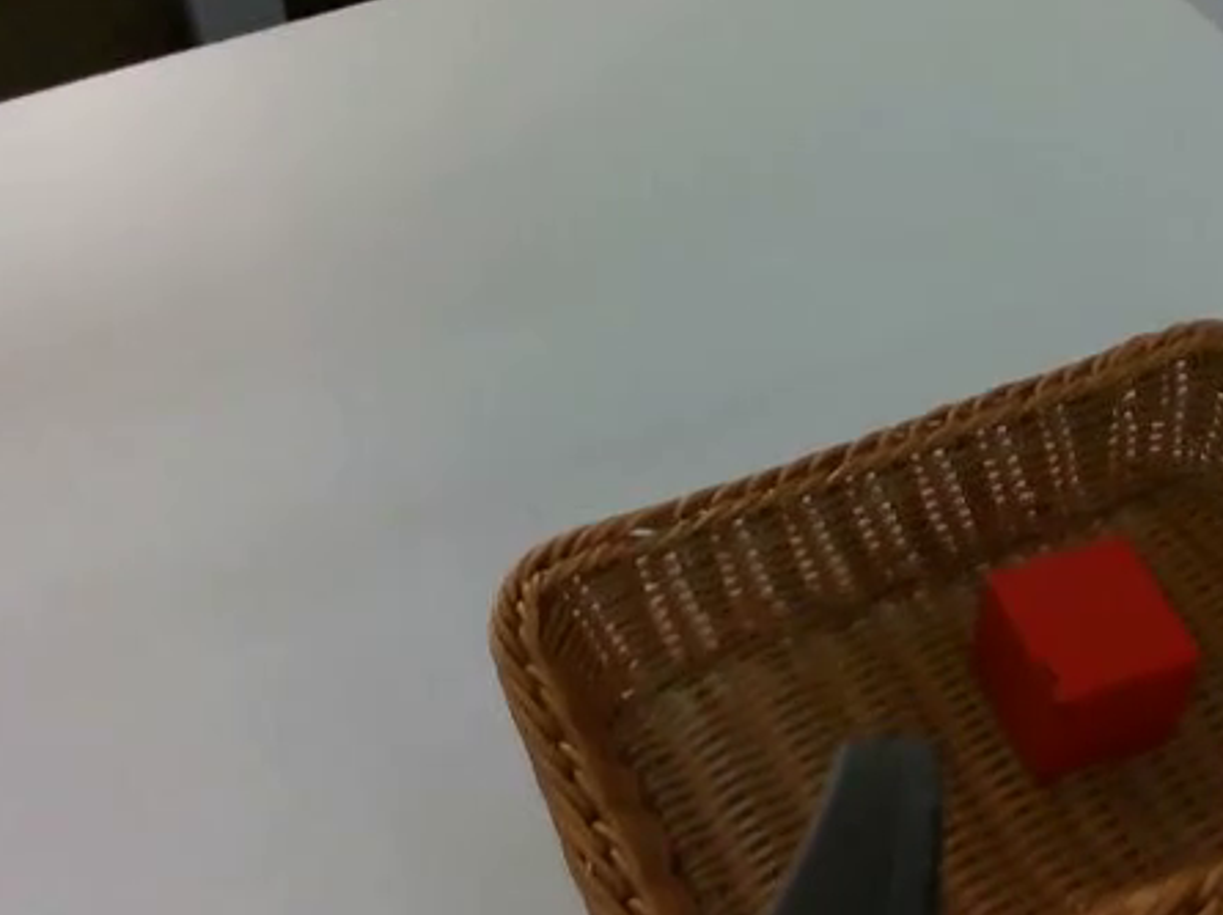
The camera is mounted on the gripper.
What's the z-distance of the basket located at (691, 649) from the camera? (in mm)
541
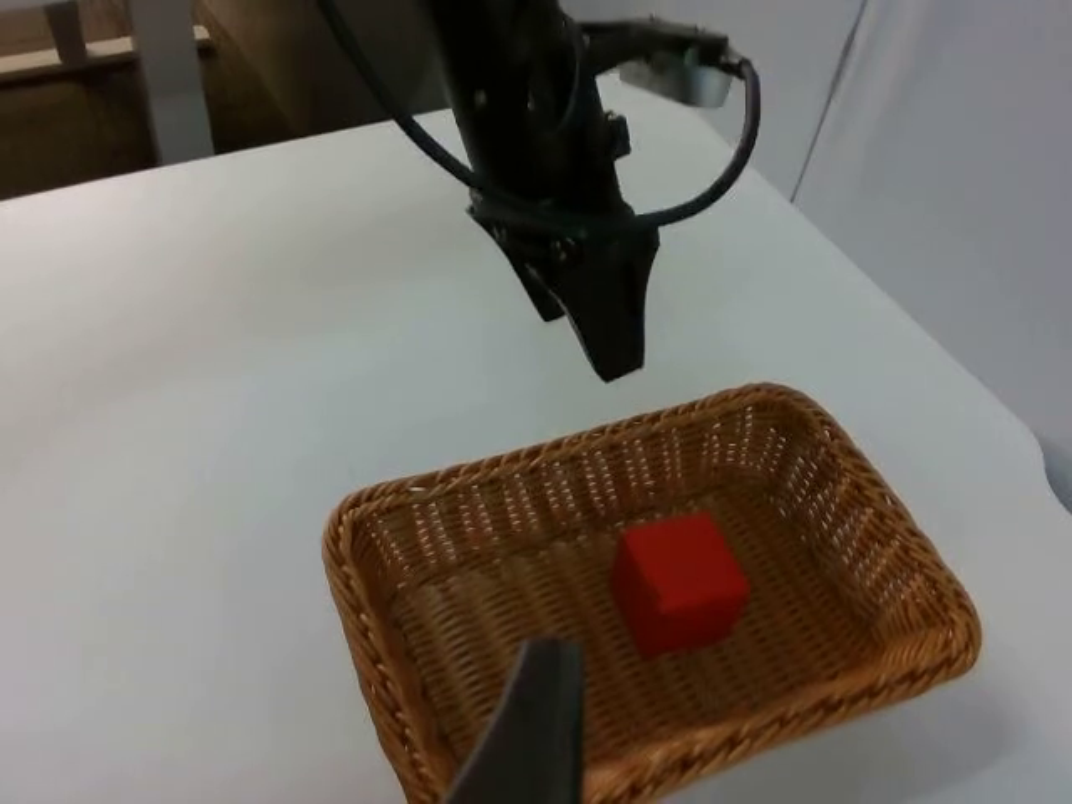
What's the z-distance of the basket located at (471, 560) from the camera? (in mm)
550
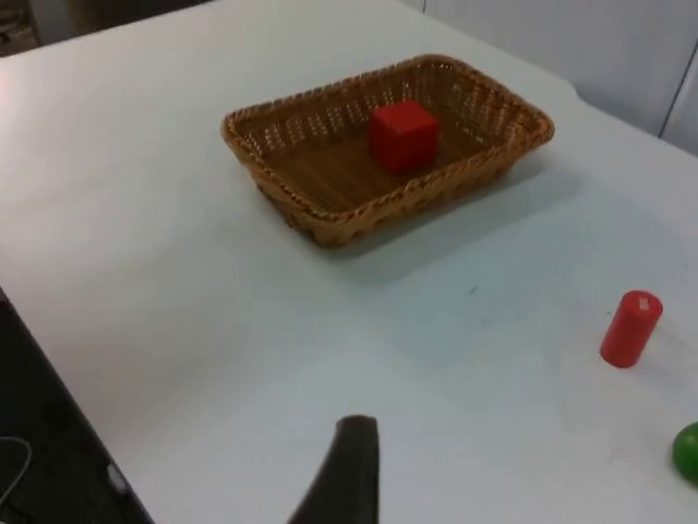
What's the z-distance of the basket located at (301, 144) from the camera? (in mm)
685
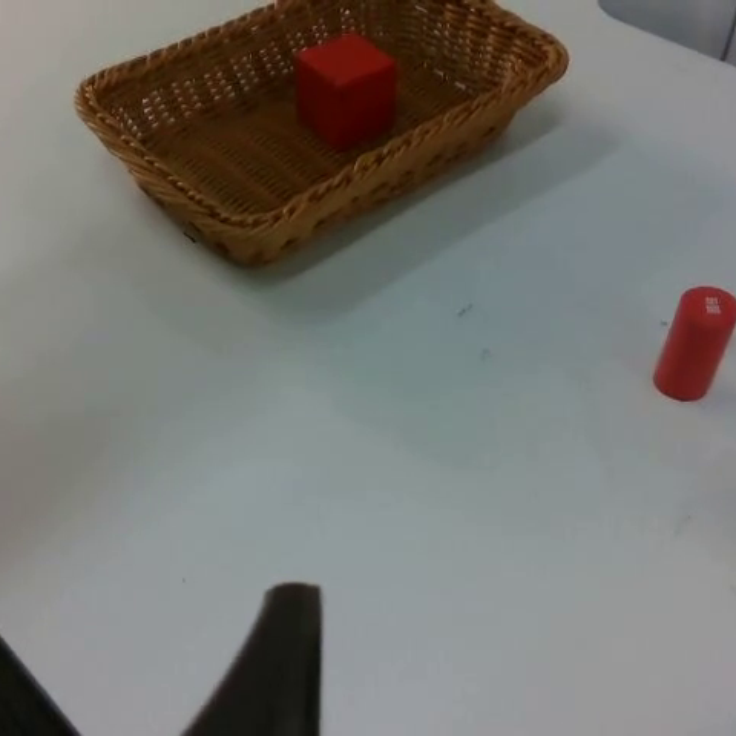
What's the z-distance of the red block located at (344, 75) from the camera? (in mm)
602
